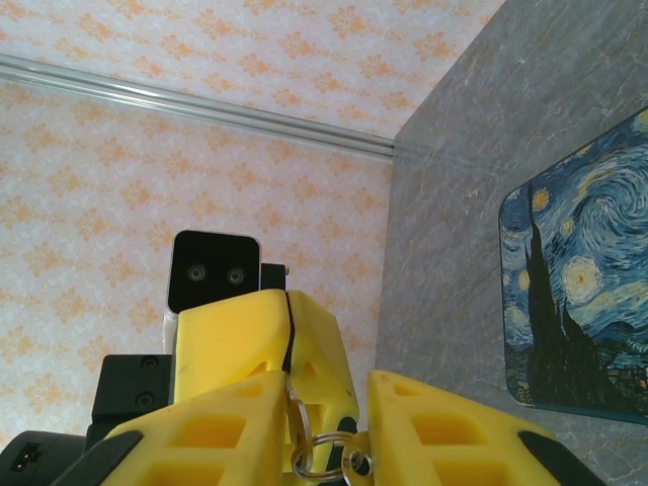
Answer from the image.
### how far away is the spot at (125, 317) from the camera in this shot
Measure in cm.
67.8cm

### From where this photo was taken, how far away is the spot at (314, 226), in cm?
78.4cm

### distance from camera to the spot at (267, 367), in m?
0.092m

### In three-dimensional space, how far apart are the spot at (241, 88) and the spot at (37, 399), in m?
0.619m

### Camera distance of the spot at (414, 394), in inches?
3.1in

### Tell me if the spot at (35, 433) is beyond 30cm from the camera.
no

